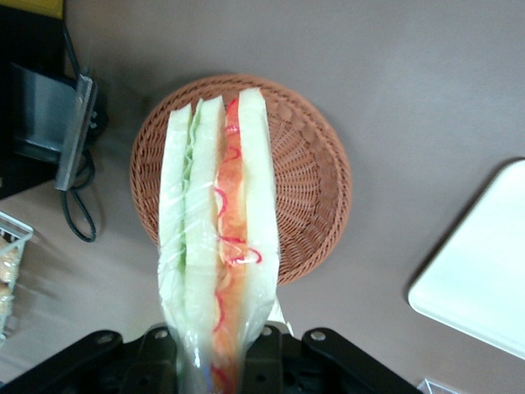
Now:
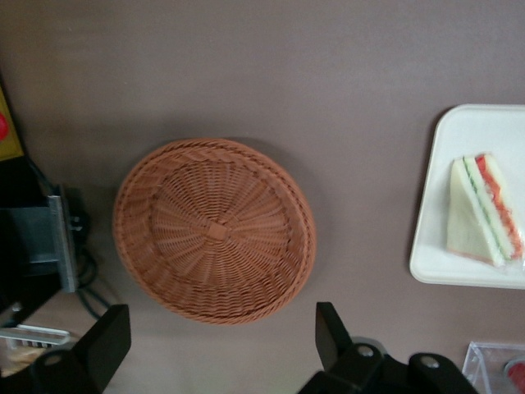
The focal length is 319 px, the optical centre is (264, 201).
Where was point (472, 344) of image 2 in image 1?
[425, 380]
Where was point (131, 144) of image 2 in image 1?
[188, 59]
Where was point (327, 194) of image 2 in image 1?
[365, 193]
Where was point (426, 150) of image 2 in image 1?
[478, 189]
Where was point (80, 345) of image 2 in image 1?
on the gripper
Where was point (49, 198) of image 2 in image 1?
[81, 79]
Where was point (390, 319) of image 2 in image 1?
[364, 333]
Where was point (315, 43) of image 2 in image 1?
[429, 36]
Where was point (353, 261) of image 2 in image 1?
[358, 267]
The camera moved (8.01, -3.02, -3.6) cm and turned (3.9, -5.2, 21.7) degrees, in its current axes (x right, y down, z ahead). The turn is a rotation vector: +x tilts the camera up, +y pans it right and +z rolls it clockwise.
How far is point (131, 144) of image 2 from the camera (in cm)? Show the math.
Same point in image 1: (188, 59)
Lens distortion: small
With the camera's turn undone = (188, 59) rotated by (-3.9, 5.2, -21.7) degrees = (178, 117)
Disparity in x = 178 - 131 = 47 px
Pixels from centre = 178 - 264 = -86 px
Depth = (focal length * move right - pixels from centre * move ahead) / disparity = (319 * 8.01 - (-86) * (-3.6)) / 47 = (2555.19 - 309.6) / 47 = 2245.59 / 47 = 47.8 cm
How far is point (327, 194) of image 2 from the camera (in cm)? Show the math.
Same point in image 1: (365, 193)
Lens distortion: small
With the camera's turn undone = (365, 193) rotated by (-3.9, 5.2, -21.7) degrees = (390, 171)
Disparity in x = 390 - 327 = 63 px
Pixels from centre = 390 - 264 = 126 px
Depth = (focal length * move right - pixels from centre * move ahead) / disparity = (319 * 8.01 - 126 * (-3.6)) / 63 = (2555.19 - (-453.6)) / 63 = 3008.79 / 63 = 47.8 cm
